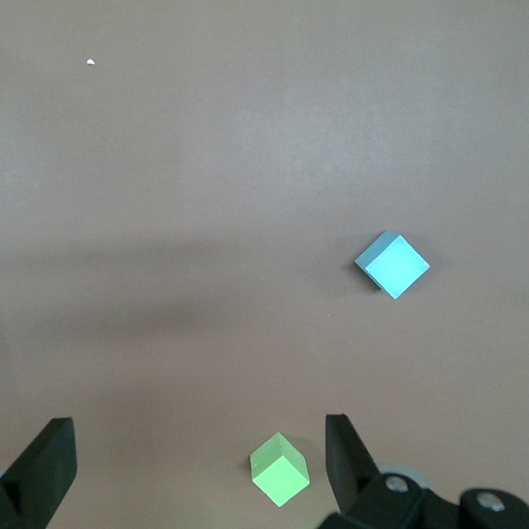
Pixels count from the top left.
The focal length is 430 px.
Looking at the loose light blue block, how wide is it (inches)? Digits only. 2.9
The loose light blue block located at [391, 266] is how far from the green cube located at [279, 471] (inches)? Digits only. 12.8
